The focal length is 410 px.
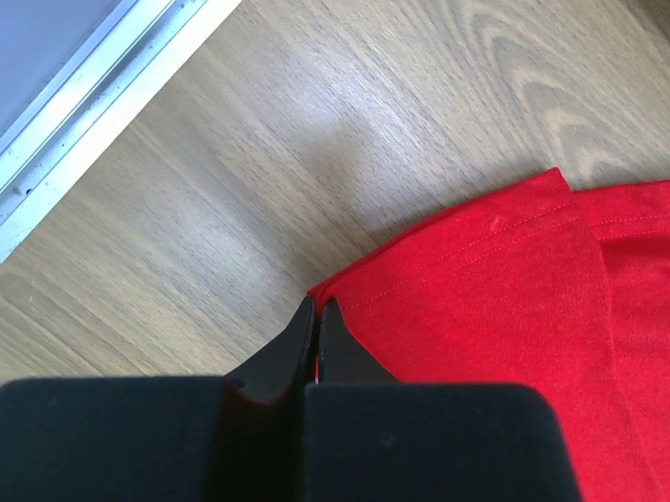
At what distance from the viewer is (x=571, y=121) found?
6.52 inches

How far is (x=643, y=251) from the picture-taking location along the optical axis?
17.0 cm

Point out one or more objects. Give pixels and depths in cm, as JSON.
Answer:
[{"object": "red t-shirt", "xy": [491, 335], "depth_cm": 17.8}]

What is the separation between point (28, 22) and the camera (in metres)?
0.155

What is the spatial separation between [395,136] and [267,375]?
11.8cm

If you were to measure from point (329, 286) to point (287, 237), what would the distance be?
27 mm

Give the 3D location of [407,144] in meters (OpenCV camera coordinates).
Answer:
(0.028, -0.045, 0.166)

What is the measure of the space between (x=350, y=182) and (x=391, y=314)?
0.058 m

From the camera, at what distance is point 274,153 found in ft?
0.544

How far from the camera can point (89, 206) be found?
169mm

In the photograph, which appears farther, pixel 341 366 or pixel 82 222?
pixel 82 222

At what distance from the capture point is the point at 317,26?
15.5 centimetres

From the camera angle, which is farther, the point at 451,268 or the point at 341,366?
the point at 451,268

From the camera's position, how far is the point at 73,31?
0.170m

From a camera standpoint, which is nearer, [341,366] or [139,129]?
[341,366]

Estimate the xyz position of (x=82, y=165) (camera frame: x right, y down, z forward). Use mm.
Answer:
(-112, -40, 178)

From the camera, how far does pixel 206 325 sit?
0.599 ft

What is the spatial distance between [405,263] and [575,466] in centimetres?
13.6
